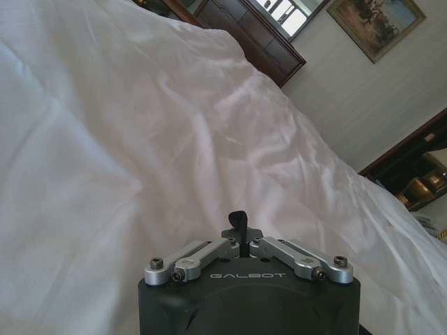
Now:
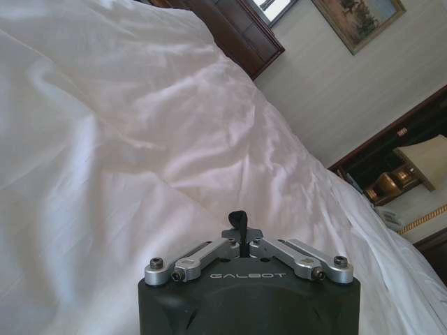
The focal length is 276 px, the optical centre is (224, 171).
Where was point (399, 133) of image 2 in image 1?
[426, 139]
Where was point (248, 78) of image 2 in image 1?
[279, 89]
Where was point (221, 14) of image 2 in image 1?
[243, 32]
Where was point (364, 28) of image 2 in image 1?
[384, 37]
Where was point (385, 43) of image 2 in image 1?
[406, 50]
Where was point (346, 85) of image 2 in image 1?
[368, 93]
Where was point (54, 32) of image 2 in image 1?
[160, 51]
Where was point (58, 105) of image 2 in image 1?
[180, 105]
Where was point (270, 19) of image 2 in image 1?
[290, 34]
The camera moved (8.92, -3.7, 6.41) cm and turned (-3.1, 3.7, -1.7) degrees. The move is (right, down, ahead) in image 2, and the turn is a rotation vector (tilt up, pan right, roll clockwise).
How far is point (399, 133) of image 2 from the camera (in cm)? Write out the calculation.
Same point in image 1: (426, 139)
Lens distortion: small
Without the rotation = (426, 139) rotated by (3.1, -3.7, 1.7) degrees = (402, 131)
Parallax in x = 402 - 399 = 3 px, too small to triangulate
Depth by eye ≈ 310.0 cm
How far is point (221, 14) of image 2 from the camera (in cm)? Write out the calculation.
Same point in image 1: (243, 32)
Lens distortion: small
Without the rotation = (243, 32) rotated by (3.1, -3.7, 1.7) degrees = (230, 14)
Parallax in x = 230 - 221 = 9 px, too small to triangulate
Depth by eye ≈ 250.6 cm
